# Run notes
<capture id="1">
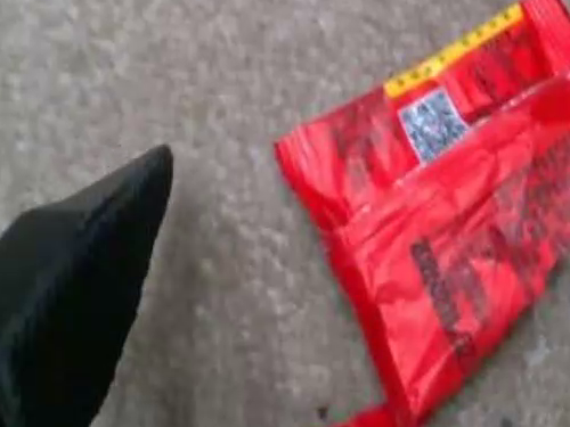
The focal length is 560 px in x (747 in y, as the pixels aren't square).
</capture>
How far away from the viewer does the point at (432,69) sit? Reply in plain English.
Approximately 12.9 cm.
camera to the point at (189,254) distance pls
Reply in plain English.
Approximately 13.2 cm.
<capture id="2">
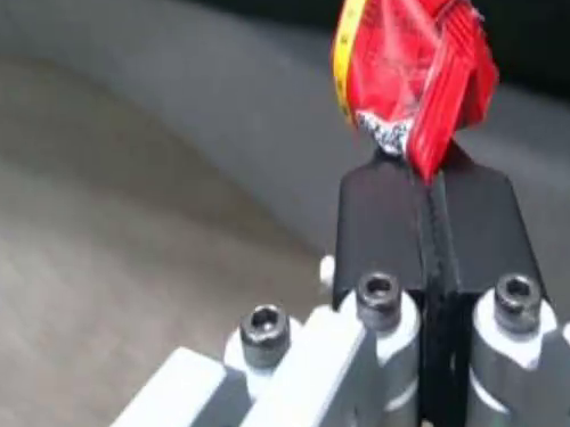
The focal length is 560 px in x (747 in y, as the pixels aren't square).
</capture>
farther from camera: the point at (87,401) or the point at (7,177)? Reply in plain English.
That would be the point at (7,177).
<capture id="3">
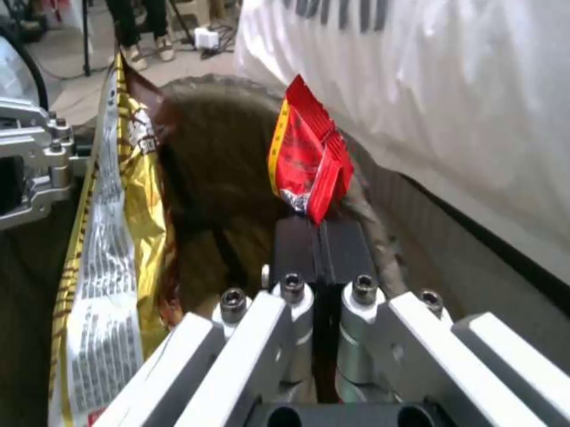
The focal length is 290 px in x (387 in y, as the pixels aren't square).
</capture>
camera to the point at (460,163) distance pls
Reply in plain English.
I'd say 37.2 cm.
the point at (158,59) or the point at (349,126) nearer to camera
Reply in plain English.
The point at (349,126) is nearer the lens.
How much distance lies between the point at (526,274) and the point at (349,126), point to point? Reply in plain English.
Best guess: 33.2 cm.
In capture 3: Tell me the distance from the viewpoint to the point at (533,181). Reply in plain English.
Maybe 30.4 cm.
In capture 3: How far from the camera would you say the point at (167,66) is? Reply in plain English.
I'd say 176.1 cm.
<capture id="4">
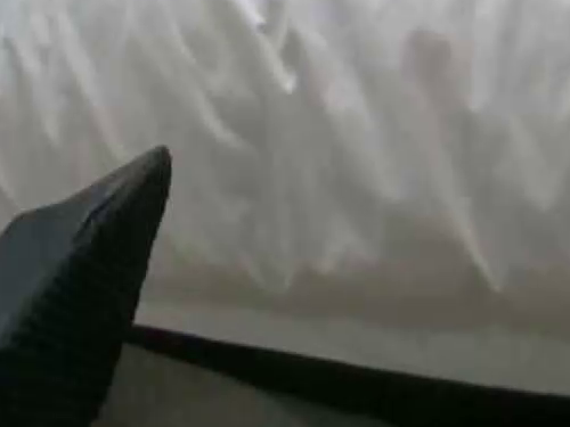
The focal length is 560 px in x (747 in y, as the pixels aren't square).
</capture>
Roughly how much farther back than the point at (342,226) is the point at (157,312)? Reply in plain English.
12.6 cm.
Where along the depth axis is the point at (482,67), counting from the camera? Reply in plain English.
Maybe 33.8 cm.
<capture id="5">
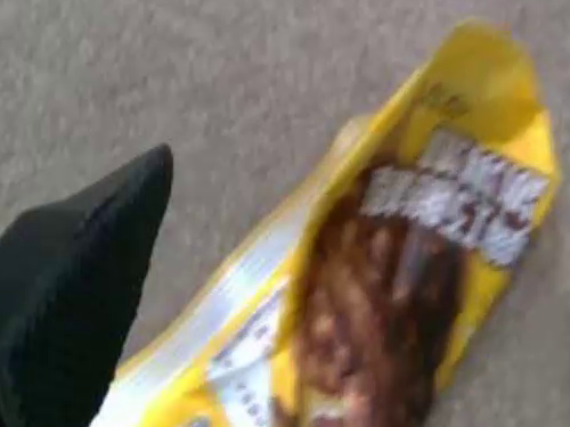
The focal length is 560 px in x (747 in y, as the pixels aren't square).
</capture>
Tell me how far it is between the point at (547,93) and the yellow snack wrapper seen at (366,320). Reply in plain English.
Somewhere around 8.8 cm.
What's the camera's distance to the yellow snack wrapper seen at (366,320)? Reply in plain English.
It's roughly 15.0 cm from the lens.
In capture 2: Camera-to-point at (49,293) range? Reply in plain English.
It's 48.1 cm away.
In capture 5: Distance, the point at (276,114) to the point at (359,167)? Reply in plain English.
It's about 5.0 cm.
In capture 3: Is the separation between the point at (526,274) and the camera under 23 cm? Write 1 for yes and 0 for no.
0
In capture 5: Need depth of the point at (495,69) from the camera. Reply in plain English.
That's 14.1 cm.
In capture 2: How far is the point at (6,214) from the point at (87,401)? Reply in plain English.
Roughly 17.9 cm in a straight line.
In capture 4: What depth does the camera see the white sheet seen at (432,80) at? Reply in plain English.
About 35.8 cm from the camera.
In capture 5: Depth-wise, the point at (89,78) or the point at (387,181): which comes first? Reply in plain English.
the point at (387,181)
